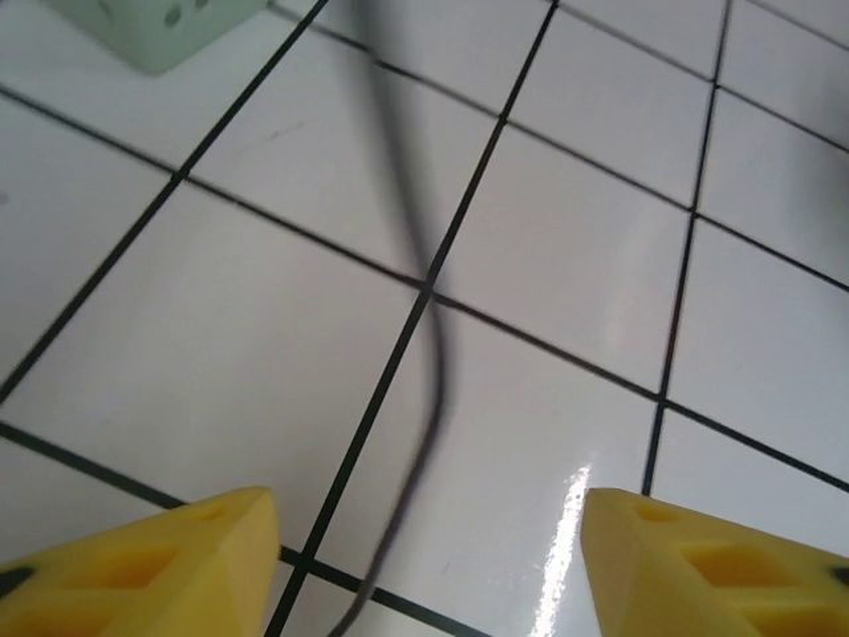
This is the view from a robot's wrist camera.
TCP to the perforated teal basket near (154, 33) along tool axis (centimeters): 14.6
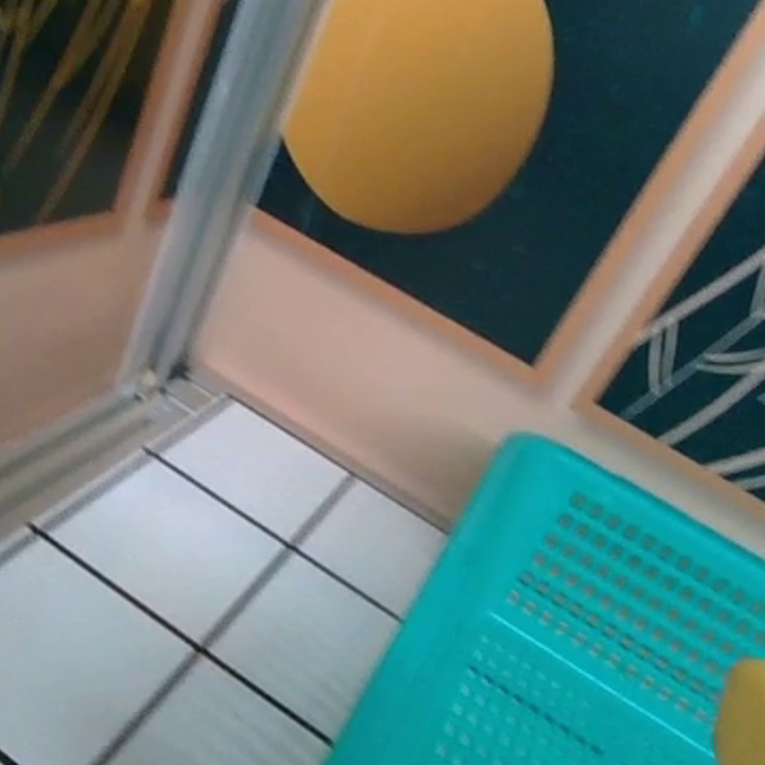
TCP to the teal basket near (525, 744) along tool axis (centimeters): 22.6
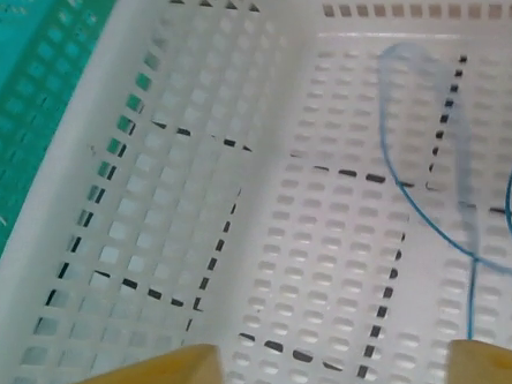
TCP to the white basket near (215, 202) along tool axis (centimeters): 14.0
